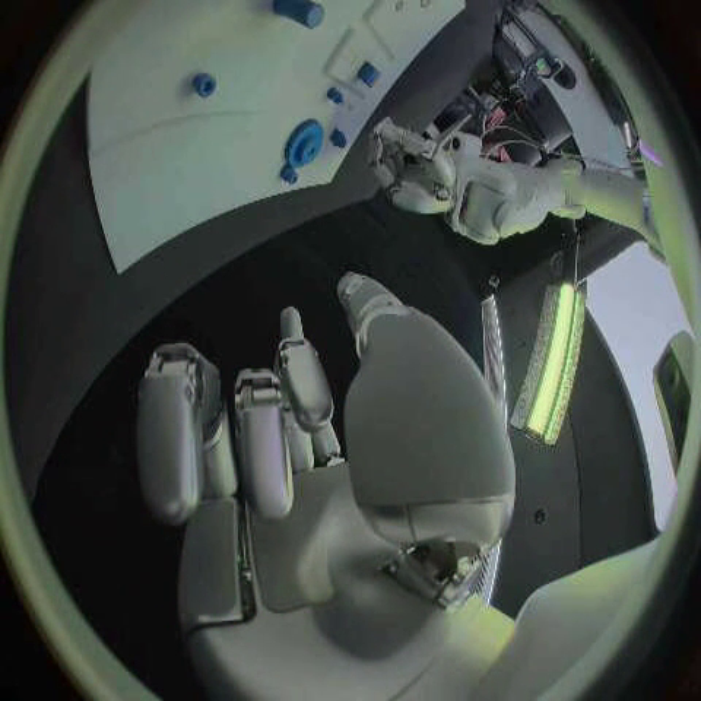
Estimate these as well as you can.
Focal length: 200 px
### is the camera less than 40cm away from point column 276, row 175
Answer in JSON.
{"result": true}

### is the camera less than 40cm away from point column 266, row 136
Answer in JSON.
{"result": true}

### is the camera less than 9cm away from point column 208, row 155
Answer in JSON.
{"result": false}

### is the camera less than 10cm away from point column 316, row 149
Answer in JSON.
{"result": false}

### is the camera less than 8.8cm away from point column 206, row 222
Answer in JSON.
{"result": false}

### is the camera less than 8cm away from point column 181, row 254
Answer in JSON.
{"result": false}

